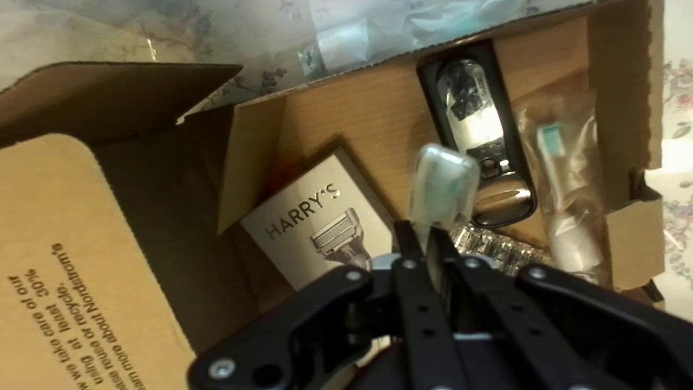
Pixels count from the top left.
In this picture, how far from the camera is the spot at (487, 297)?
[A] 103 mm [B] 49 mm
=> A
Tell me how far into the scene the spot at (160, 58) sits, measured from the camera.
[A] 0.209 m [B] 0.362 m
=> B
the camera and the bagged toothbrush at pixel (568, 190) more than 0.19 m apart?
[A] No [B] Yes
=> B
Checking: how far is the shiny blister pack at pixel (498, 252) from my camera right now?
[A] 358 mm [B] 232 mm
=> A
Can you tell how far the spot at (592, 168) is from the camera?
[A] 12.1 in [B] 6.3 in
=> A
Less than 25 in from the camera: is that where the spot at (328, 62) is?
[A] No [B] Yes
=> B
